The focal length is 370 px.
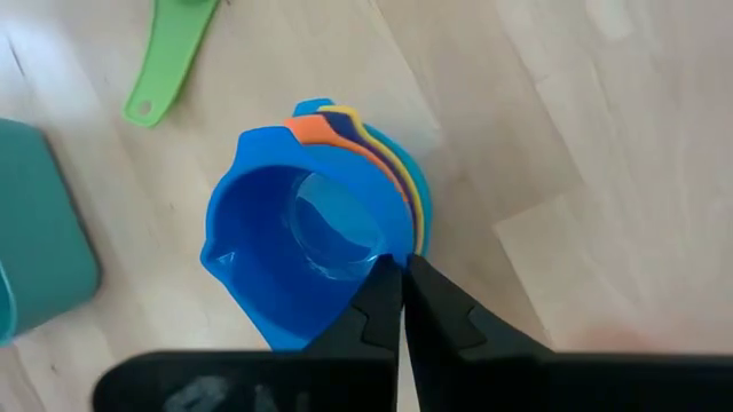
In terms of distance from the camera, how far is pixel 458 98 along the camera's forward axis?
184 millimetres

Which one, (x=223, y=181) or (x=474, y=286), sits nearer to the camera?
(x=223, y=181)

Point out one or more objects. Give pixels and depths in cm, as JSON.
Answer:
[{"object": "blue cup", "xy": [296, 247], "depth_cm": 14.1}]

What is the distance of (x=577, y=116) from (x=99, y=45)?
28.6 centimetres

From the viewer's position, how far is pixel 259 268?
5.20 inches

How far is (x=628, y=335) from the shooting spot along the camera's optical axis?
168 mm

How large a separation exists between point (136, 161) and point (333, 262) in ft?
0.590

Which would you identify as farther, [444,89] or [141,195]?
[141,195]

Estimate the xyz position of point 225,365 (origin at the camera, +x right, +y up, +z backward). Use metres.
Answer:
(-0.013, -0.015, -0.034)

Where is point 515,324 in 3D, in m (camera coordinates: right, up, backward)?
(0.075, -0.059, -0.183)

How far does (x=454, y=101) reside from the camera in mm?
184

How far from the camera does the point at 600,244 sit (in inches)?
6.64

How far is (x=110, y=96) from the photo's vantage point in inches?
9.58

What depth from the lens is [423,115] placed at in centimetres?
19.0

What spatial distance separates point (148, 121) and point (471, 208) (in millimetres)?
195

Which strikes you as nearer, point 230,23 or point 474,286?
point 474,286

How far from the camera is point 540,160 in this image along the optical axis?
174 millimetres

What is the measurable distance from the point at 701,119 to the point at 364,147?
0.144 metres
